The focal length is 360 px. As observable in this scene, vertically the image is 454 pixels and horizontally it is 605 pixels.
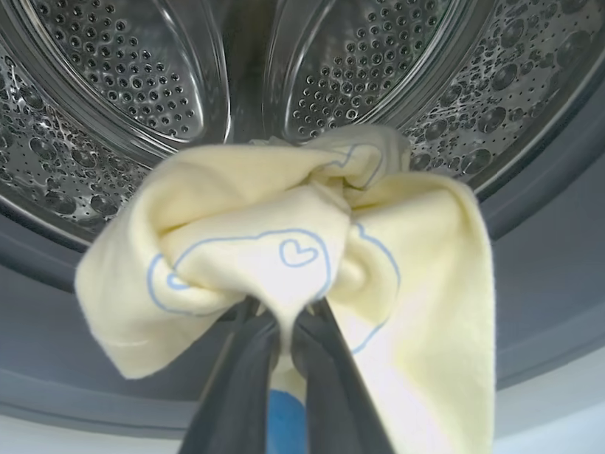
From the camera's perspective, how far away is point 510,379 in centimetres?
13.7

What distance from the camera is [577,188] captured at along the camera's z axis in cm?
13.0

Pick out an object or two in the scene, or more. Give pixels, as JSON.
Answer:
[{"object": "clothes", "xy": [271, 204]}, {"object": "drum", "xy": [129, 57]}]

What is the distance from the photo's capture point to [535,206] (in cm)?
14.3

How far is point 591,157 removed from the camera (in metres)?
0.128
